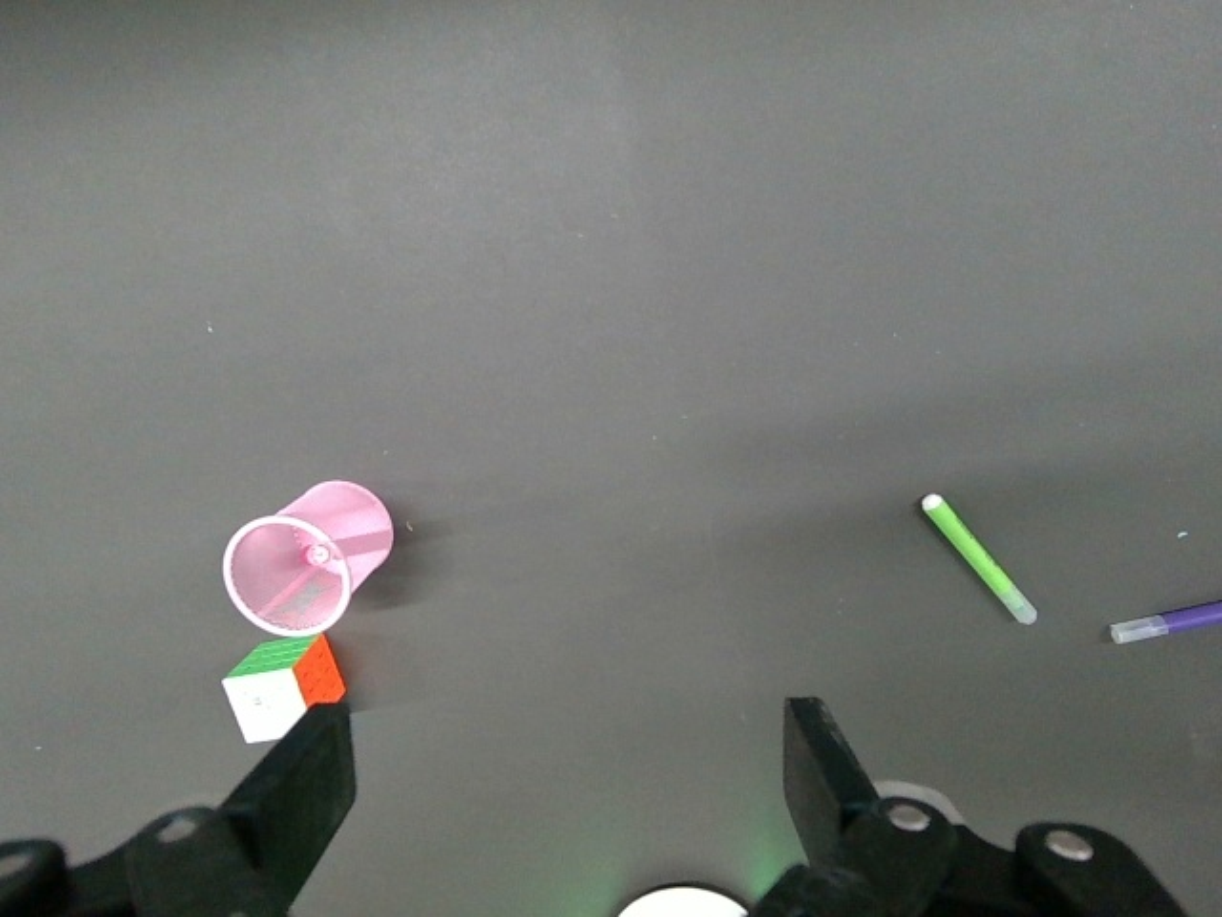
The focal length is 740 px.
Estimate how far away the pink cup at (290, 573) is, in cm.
52.4
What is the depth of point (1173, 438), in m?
0.536
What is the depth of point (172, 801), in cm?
67.9
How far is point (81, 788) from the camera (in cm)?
68.0
